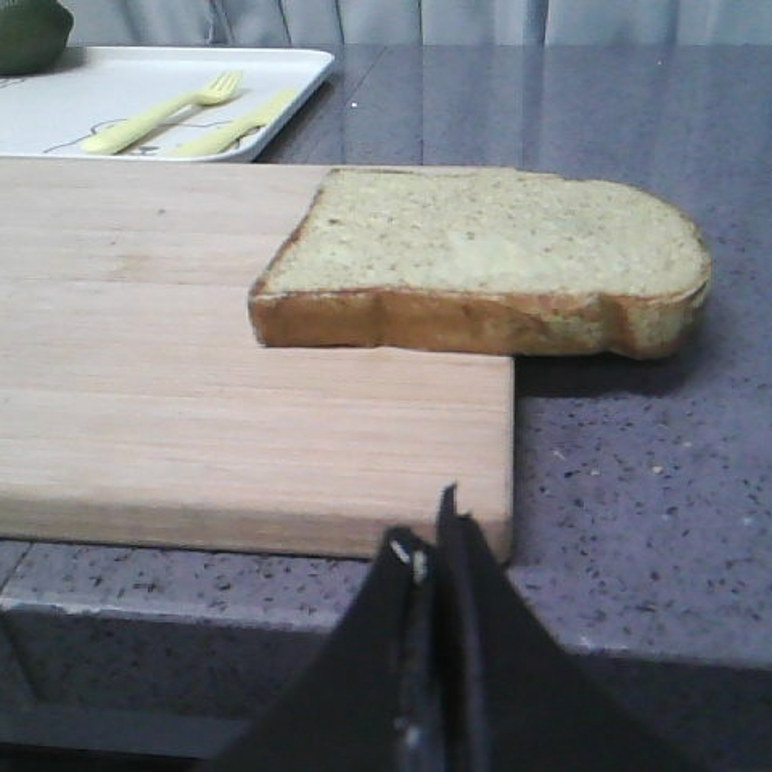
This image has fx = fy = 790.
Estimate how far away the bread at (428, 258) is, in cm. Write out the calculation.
True size ≈ 14.0 cm
Edges: (277, 253), (709, 268)
Apparent size = √((709 - 277)² + (268 - 253)²) = 432 px
Depth = focal length · true size / apparent size = 790 · 14.0 / 432 = 25.6 cm
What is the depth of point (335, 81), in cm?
60.8
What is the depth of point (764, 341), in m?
0.276
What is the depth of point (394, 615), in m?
0.087
